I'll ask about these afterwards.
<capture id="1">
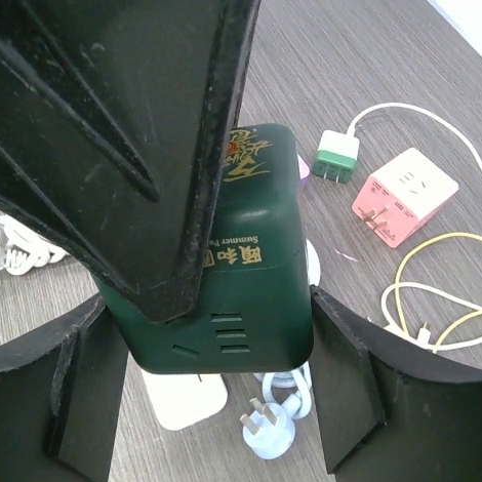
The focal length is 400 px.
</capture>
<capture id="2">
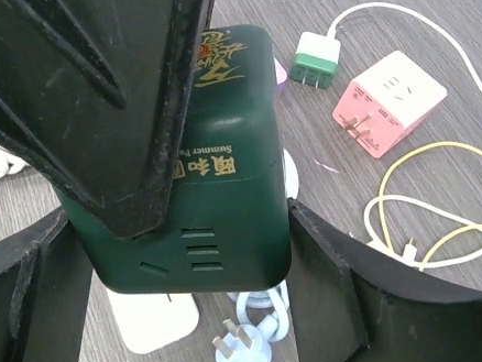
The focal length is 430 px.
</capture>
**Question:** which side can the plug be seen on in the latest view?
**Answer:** Right

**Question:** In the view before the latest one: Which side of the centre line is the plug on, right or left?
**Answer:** Right

